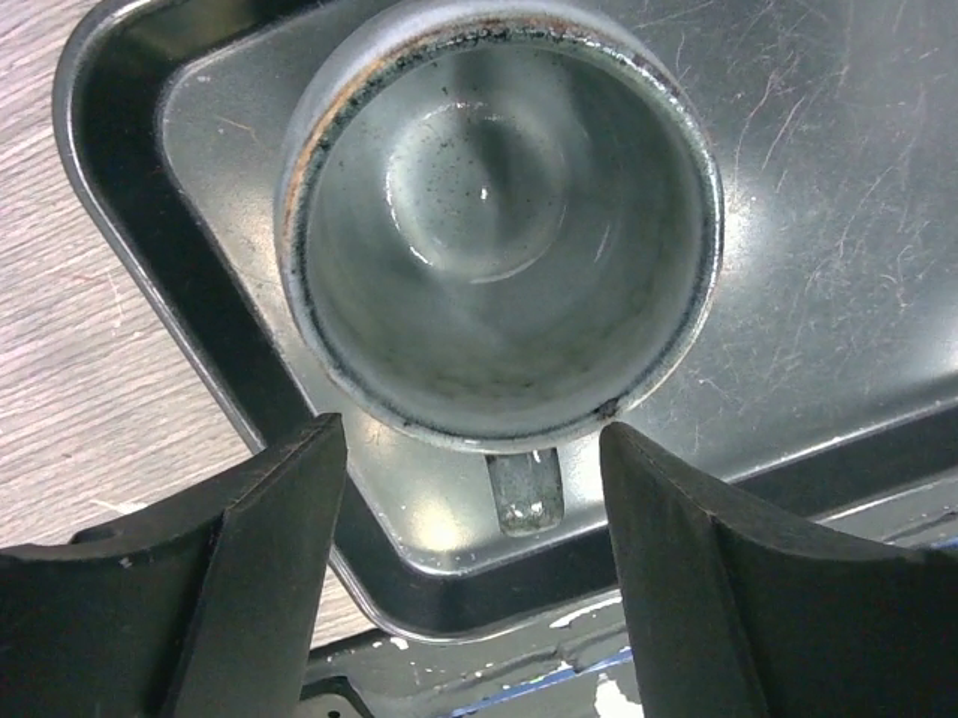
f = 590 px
[request] distance left right from fingers to the grey-green cup seen at 494,225, in m?
[reply] To line the gripper up with the grey-green cup seen at 494,225, it needs to move 0.007 metres to the right.
[request] How much farther forward along the gripper's pointing direction is the grey-green cup seen at 494,225 than the fingertips, in m?
[reply] The fingertips would draw even with the grey-green cup seen at 494,225 after a forward move of 0.070 metres.
